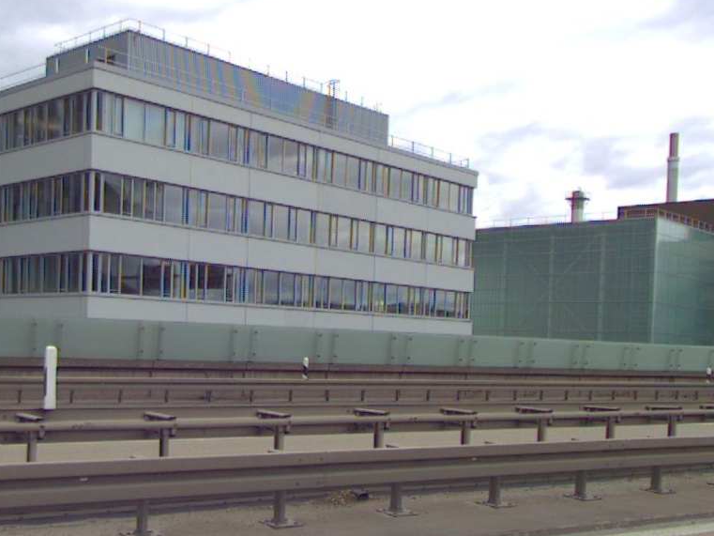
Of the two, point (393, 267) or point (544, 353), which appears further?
point (393, 267)

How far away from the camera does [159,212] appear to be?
4608 centimetres

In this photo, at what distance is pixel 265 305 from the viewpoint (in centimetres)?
5250

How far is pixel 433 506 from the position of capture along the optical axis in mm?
8745

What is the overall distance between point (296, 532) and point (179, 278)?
40836 mm

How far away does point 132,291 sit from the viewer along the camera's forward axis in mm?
44381

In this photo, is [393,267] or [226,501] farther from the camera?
[393,267]

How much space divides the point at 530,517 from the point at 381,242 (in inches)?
2106

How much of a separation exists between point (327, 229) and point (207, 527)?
50509 millimetres

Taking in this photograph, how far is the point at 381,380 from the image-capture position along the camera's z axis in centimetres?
2780

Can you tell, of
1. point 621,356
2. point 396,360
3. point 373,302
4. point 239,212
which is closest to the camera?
point 396,360

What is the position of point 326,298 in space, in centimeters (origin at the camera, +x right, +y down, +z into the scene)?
(-200, 178, 5712)

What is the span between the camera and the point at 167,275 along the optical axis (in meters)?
46.6

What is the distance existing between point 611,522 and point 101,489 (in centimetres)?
509

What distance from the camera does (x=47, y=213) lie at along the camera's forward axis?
144 feet

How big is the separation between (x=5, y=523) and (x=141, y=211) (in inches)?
1558

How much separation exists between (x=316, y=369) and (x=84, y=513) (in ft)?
67.8

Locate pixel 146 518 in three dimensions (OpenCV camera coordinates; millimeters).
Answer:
(-1698, 1952, 7235)

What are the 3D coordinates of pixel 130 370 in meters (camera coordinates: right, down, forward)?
(-5.69, 2.45, 22.68)

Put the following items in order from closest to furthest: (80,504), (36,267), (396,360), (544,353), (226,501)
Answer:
1. (80,504)
2. (226,501)
3. (396,360)
4. (544,353)
5. (36,267)

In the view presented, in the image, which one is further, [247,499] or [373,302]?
[373,302]

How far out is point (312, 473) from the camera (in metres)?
7.66

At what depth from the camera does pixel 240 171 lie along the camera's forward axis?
50.9m
